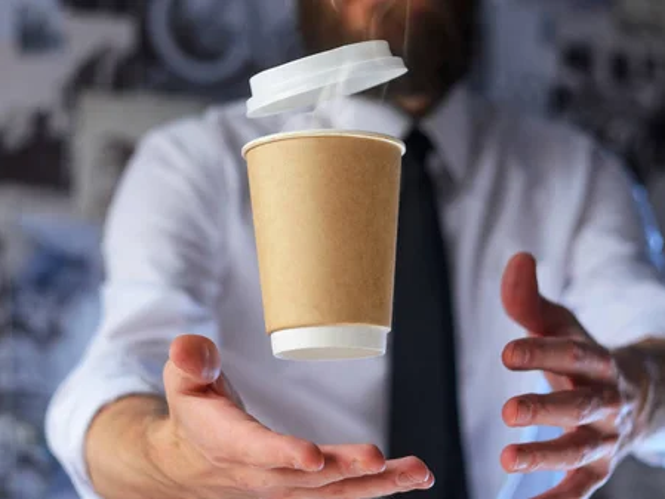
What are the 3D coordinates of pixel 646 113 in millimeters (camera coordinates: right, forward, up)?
(607, 1931, 264)

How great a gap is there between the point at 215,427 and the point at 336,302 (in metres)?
0.12

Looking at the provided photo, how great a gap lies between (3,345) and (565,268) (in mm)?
846

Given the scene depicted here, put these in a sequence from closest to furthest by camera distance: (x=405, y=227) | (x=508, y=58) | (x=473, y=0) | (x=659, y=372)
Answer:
1. (x=659, y=372)
2. (x=405, y=227)
3. (x=473, y=0)
4. (x=508, y=58)

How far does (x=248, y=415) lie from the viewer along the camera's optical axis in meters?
0.66

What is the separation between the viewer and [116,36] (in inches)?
64.7

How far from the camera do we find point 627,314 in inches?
47.7

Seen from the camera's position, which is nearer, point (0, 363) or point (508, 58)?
point (0, 363)

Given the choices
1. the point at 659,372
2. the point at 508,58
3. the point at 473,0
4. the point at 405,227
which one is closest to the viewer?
the point at 659,372

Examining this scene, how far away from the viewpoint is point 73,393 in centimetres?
103

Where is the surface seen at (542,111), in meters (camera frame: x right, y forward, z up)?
(0.39, 1.87, 0.26)

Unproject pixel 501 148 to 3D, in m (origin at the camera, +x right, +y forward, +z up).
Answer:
(0.25, 1.45, 0.15)

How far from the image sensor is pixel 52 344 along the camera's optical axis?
1542 mm

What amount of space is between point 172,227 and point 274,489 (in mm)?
597

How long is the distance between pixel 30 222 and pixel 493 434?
80cm

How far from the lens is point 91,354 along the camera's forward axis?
1.07m

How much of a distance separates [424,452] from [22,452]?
69cm

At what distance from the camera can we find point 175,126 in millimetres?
1397

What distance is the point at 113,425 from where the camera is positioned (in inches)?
36.1

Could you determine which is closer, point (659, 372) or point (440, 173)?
point (659, 372)

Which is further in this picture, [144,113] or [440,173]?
[144,113]

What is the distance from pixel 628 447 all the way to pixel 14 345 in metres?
0.95

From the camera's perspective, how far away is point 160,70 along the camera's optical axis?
1666 mm
